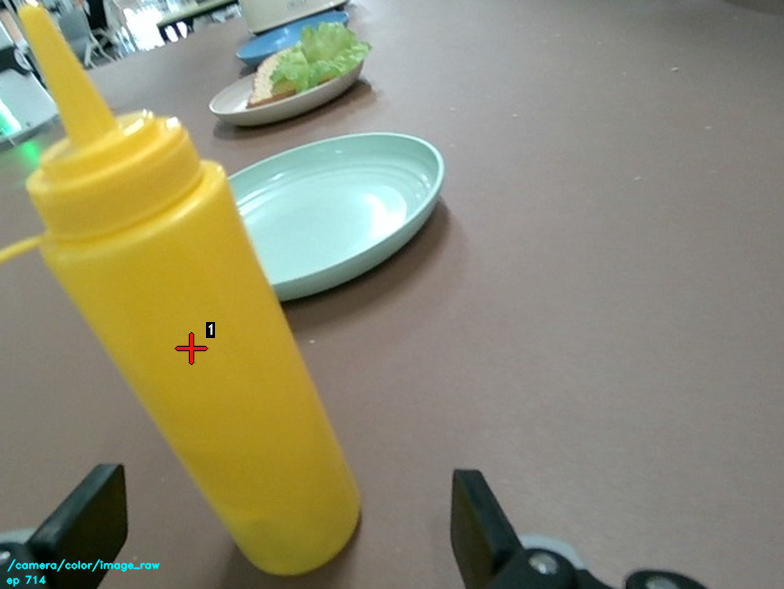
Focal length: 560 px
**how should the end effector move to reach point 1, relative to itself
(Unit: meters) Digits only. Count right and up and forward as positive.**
-0.022, 0.047, -0.028

